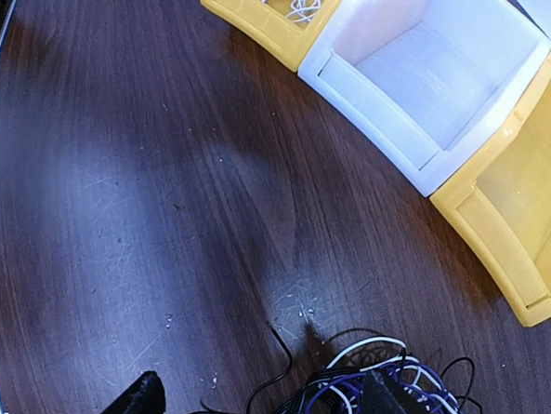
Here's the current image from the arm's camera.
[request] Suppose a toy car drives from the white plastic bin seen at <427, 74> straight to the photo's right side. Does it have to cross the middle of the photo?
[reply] no
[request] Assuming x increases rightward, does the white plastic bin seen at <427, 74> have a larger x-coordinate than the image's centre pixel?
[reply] yes
